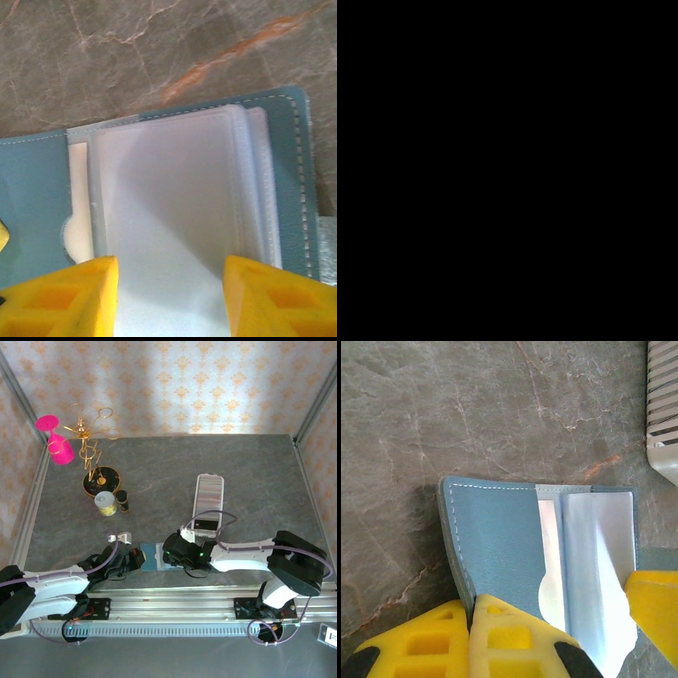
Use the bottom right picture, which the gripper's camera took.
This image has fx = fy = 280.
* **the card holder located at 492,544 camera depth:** 4 inches
